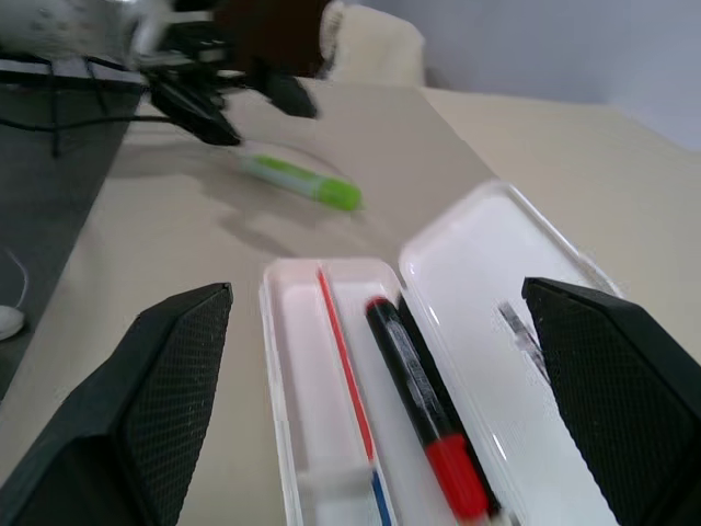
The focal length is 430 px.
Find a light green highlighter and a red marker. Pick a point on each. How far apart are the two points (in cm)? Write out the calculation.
Light green highlighter: pixel (340, 194), depth ~ 37.4 cm
Red marker: pixel (441, 441), depth ~ 20.7 cm
Offset in the image plane ~ 15.4 cm
Depth offset = 37.4 - 20.7 = 16.7 cm
Straight-line distance = sqrt(offset in the image plane**2 + depth offset**2) = sqrt(15.4**2 + 16.7**2) = 22.7 cm
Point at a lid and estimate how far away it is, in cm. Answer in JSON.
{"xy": [500, 247], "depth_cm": 25.1}
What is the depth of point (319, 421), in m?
0.222
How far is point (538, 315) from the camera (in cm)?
9.6
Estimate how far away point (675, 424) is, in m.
0.057
